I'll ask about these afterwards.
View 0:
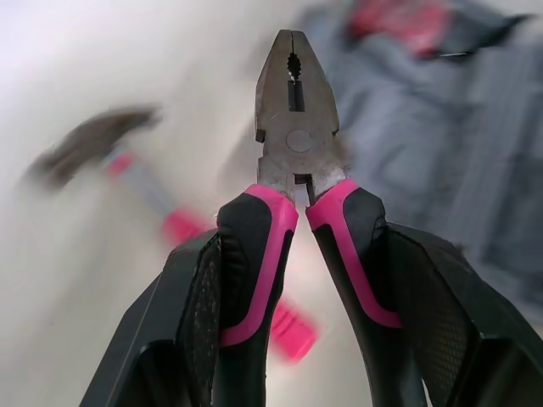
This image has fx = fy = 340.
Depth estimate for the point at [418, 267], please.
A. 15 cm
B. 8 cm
B
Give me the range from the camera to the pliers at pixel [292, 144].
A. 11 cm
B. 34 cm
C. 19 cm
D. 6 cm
A
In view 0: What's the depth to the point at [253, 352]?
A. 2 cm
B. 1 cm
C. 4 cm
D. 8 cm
D
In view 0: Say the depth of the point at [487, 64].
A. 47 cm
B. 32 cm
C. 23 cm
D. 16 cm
C
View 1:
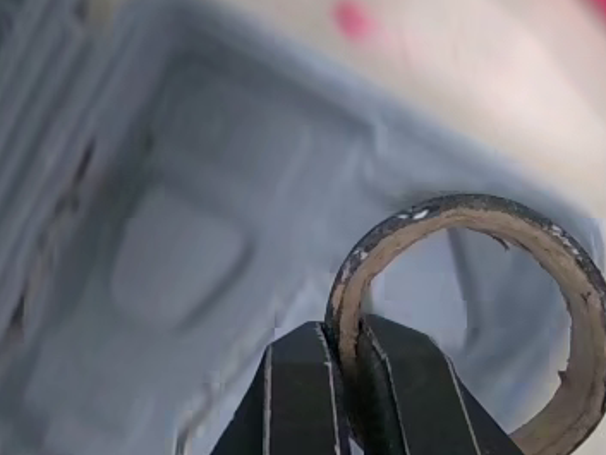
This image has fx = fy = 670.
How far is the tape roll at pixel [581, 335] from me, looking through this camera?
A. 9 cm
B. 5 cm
A
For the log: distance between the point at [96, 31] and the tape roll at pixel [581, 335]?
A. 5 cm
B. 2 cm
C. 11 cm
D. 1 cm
C
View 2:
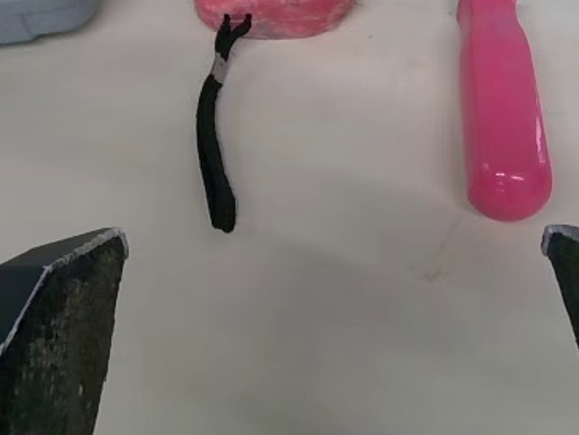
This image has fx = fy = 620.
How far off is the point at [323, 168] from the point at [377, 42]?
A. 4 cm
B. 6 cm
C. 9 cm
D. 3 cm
B
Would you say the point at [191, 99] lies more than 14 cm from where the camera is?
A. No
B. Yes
B
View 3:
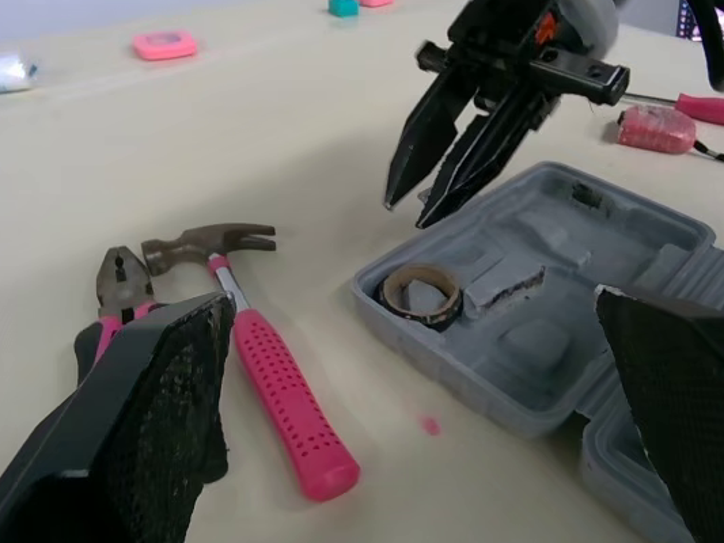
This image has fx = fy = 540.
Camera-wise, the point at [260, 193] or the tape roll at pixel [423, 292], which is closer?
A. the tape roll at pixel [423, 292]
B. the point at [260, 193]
A
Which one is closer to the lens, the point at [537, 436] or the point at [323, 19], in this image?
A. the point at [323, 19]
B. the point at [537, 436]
B
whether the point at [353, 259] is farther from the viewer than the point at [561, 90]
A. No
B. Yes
B
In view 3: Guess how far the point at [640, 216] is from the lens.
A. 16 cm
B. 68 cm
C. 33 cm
C
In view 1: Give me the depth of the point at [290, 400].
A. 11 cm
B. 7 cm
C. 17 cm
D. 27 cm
B
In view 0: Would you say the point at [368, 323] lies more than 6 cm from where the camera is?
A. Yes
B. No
A
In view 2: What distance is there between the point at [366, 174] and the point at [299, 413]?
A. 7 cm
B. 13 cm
A
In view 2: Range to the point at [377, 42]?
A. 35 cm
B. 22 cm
B
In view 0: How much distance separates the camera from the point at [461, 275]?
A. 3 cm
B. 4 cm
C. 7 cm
C
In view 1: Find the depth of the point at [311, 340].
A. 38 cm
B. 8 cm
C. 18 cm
B
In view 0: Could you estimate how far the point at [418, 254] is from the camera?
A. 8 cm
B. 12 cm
A
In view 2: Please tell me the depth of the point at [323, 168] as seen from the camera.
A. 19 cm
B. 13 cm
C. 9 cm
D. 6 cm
A
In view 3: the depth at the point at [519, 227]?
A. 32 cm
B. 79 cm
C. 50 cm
A
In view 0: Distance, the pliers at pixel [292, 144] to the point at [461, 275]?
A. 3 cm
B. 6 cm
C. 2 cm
B
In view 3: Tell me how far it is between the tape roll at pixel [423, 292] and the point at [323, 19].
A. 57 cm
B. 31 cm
A
